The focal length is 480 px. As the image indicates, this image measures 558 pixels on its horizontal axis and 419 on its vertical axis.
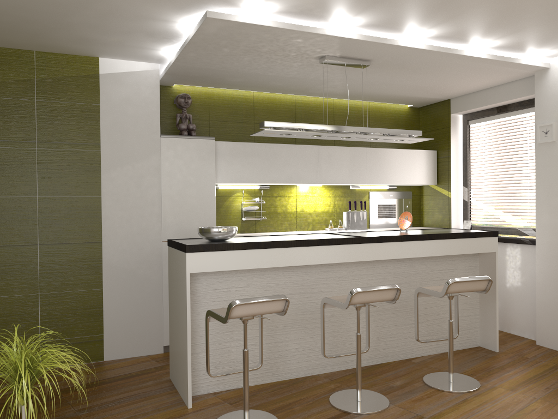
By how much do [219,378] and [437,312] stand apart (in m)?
2.13

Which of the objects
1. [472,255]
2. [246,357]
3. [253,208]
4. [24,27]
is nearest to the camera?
[246,357]

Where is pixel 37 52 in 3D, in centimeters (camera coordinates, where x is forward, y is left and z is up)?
(416, 208, 135)

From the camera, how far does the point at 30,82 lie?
163 inches

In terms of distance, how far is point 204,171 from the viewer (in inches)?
188

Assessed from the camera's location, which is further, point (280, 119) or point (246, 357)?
point (280, 119)

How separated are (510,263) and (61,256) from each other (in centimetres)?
448

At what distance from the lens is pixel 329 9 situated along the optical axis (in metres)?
3.35

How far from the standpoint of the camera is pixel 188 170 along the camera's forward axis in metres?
4.70

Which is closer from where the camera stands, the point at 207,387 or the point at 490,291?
the point at 207,387

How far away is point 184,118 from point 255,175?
0.94 meters

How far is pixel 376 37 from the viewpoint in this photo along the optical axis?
3780mm

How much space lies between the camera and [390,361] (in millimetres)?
4282

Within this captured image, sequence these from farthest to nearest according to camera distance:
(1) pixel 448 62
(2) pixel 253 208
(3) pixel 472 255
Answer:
(2) pixel 253 208 → (3) pixel 472 255 → (1) pixel 448 62

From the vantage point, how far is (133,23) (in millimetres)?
3556

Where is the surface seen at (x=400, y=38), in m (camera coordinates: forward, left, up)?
(3.96, -0.99, 1.40)

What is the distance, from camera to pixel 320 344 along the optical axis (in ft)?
13.1

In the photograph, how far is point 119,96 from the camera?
14.6 feet

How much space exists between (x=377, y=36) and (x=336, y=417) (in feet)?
9.23

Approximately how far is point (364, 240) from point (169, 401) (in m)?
1.91

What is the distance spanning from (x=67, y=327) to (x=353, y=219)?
332 centimetres

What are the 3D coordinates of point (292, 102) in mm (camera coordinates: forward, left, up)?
(5671, -163, 1250)
